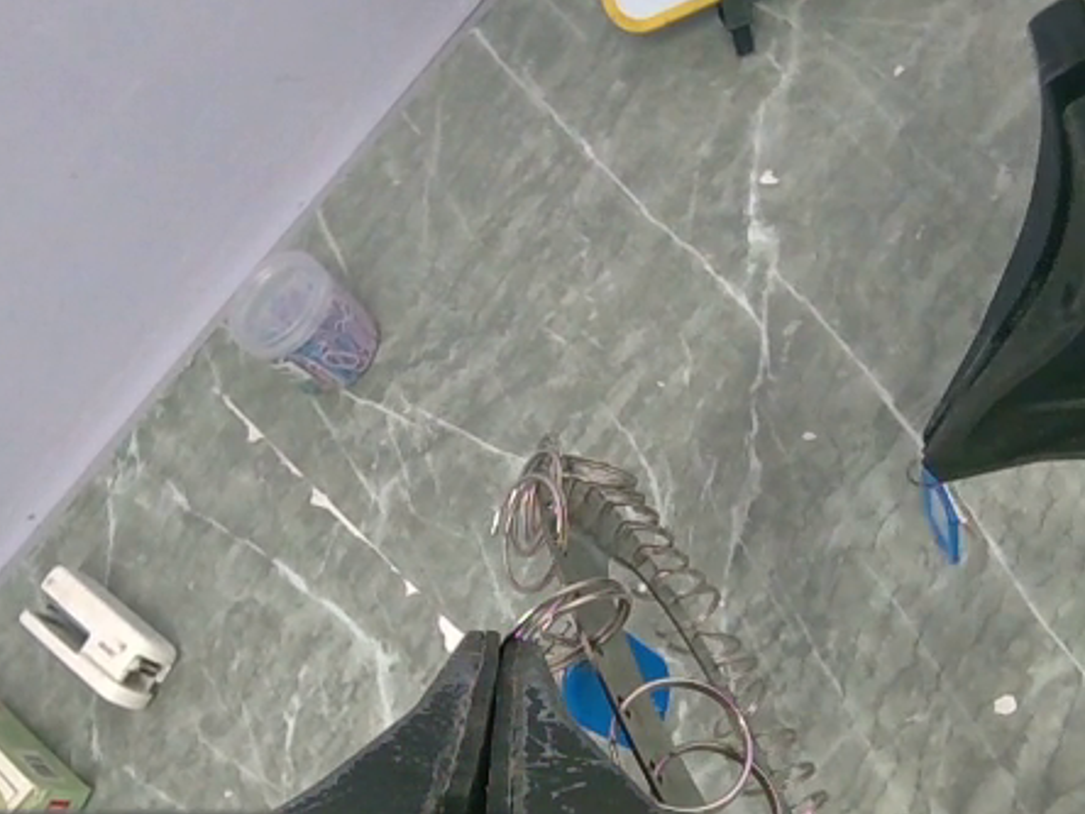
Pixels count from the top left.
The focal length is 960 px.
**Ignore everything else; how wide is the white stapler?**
About 0.042 meters

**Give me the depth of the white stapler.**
About 0.503 meters

